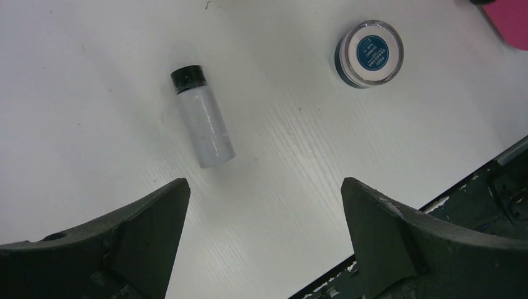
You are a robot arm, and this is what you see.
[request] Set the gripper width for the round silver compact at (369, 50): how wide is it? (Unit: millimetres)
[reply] 70 mm
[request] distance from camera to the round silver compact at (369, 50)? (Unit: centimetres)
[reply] 27 cm
